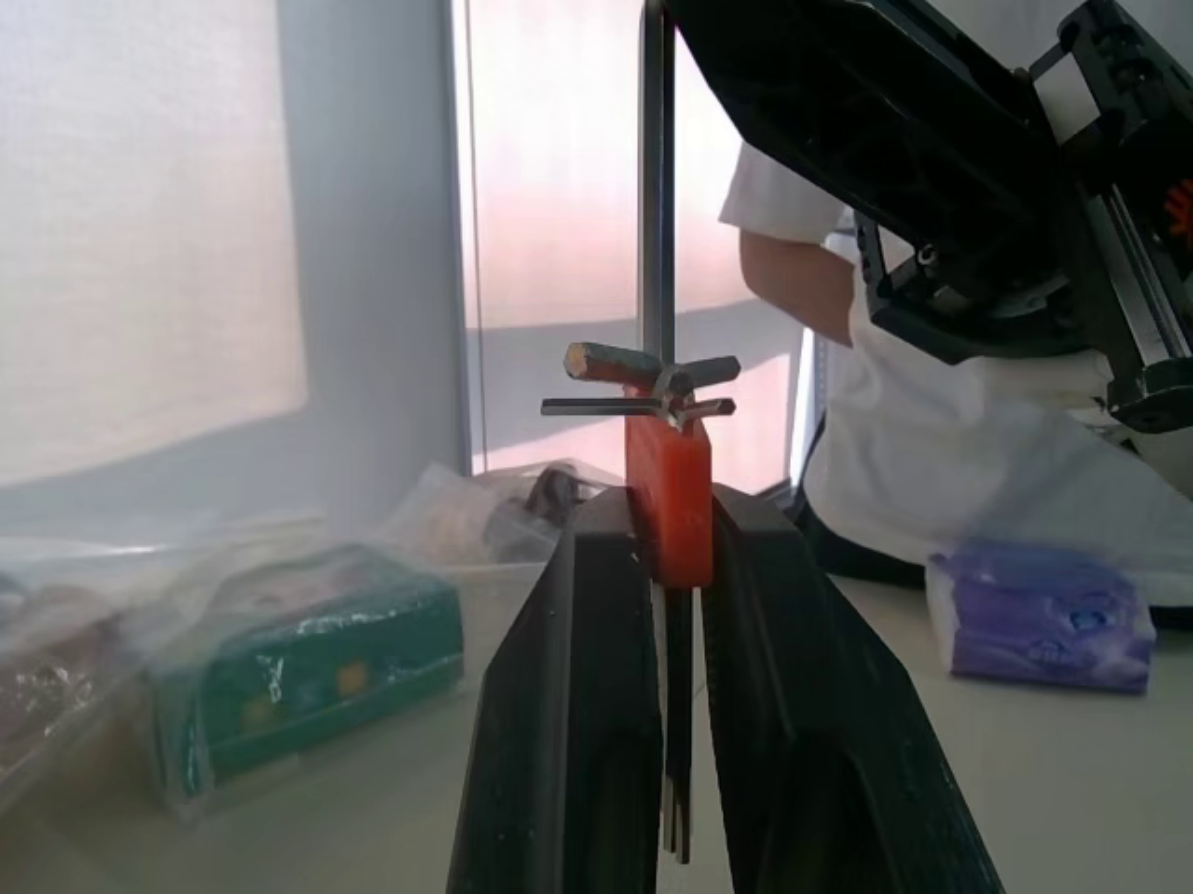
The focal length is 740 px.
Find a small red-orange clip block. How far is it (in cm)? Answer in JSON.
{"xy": [668, 460], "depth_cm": 8.2}
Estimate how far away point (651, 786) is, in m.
0.061
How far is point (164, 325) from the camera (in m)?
0.735
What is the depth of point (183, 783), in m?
0.370
